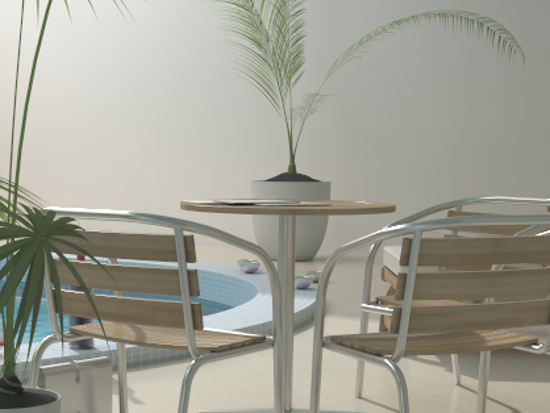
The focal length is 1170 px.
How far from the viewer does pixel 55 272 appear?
2.28m

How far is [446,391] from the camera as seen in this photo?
4399 mm

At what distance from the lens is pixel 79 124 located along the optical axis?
37.4ft

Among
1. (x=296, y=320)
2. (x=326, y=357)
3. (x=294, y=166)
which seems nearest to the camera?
(x=326, y=357)

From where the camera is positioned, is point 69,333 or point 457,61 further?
point 457,61

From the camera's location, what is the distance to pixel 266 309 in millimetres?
5996

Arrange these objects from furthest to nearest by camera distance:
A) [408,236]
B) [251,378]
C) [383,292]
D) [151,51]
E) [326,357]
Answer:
[151,51] → [408,236] → [383,292] → [326,357] → [251,378]

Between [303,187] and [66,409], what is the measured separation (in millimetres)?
5923

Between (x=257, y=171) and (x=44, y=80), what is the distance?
2416 millimetres

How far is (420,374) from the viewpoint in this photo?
473 cm

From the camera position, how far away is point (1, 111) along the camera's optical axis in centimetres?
1171

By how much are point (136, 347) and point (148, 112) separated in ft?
21.5

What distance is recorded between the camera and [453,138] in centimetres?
1014

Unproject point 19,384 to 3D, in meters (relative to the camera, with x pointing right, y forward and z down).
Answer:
(-0.58, 2.60, 0.40)

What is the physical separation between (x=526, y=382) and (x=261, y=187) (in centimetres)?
506

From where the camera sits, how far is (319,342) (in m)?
3.31

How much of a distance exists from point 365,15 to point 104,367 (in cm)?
713

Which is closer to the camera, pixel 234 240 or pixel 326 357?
pixel 234 240

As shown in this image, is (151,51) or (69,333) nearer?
(69,333)

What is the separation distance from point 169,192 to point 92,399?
748 cm

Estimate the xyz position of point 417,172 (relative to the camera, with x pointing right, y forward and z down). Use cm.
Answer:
(122, 1025, -28)

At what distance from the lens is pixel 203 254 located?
10.1 m

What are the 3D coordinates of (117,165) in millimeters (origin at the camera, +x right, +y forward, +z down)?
(-1518, 11274, -398)
